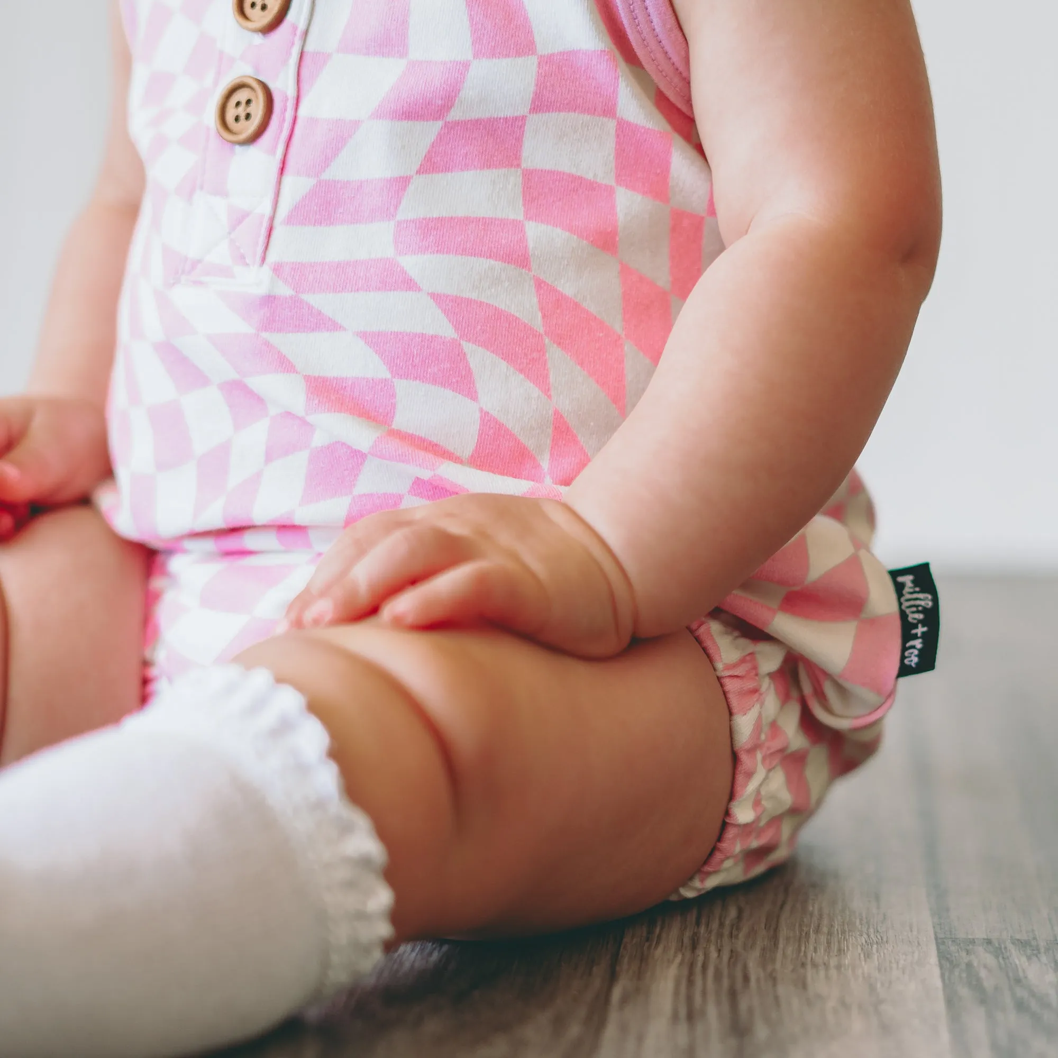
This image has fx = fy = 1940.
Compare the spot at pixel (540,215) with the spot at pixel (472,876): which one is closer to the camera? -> spot at pixel (472,876)
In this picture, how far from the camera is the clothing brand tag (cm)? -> 52.9
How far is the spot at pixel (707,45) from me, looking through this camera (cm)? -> 47.4
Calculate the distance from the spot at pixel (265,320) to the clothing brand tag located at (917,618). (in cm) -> 19.4
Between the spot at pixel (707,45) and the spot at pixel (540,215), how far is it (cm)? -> 6.1
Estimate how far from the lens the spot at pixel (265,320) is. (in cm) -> 51.6
